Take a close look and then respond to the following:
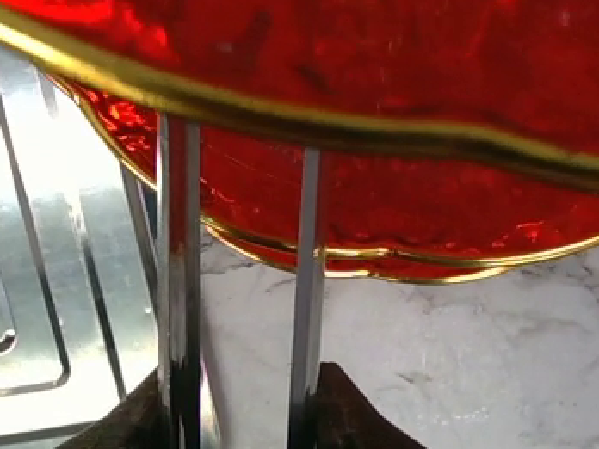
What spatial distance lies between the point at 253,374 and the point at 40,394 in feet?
0.33

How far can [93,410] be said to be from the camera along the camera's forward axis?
0.30 meters

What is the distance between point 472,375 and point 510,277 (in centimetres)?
4.6

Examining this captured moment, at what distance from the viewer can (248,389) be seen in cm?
29.9

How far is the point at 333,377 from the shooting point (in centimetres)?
12.7

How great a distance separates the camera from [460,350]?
0.29 meters

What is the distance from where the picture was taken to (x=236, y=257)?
0.29 meters

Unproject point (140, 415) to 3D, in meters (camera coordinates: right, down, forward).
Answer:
(-0.025, 0.030, 0.104)

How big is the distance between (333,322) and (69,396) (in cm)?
12.6

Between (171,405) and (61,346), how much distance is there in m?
0.21

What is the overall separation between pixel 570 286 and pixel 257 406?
0.14 meters

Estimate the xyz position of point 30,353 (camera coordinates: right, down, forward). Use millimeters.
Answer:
(-123, 59, 301)

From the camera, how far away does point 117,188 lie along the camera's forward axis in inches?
11.44

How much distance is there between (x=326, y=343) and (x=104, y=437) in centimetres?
20.5

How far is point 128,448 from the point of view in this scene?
3.57 inches

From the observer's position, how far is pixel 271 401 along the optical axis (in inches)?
11.76

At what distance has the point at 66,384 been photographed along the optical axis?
302 mm

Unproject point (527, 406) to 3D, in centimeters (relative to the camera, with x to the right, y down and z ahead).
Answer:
(10.0, 8.0, 29.4)
